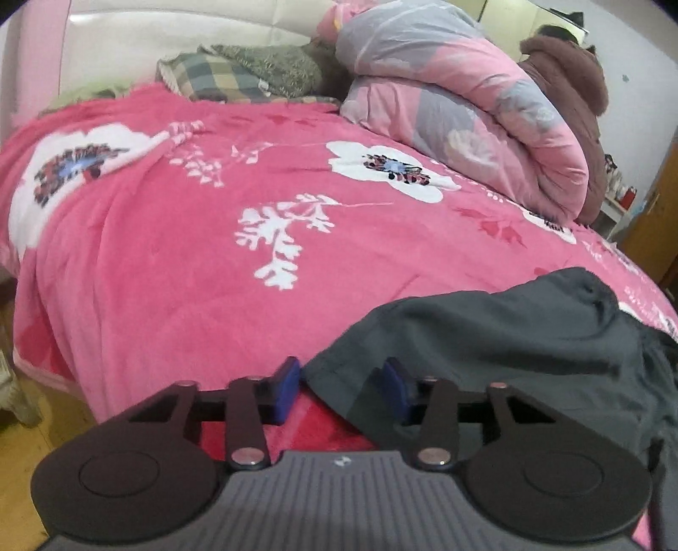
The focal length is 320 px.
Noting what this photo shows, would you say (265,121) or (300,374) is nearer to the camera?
(300,374)

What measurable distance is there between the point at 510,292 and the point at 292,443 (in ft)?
0.798

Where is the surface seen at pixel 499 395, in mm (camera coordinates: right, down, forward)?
(48, 32, 84)

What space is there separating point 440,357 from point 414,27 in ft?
2.653

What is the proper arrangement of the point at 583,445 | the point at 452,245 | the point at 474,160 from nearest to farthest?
the point at 583,445
the point at 452,245
the point at 474,160

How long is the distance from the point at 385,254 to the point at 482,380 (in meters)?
0.141

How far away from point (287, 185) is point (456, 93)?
0.566m

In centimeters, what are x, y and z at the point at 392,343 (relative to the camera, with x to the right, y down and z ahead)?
(2.8, 2.9, 16.9)

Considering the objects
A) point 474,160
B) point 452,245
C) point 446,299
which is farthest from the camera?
point 474,160

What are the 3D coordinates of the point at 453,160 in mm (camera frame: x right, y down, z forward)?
(257, -297, 649)

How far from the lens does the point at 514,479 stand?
1.89 inches

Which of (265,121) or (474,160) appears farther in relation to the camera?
(474,160)

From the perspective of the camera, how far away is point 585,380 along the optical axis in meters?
0.210

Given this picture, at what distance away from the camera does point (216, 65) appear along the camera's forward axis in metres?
0.541

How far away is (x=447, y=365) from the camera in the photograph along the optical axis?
172mm

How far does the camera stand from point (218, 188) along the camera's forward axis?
274mm

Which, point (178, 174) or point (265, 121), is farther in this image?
point (265, 121)

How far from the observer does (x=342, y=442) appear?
5.28 inches

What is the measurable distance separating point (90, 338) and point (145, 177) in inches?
6.96

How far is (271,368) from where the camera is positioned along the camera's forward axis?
157 mm

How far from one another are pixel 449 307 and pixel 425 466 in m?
0.141

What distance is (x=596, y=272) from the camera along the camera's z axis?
1.703ft

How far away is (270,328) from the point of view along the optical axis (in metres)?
0.176
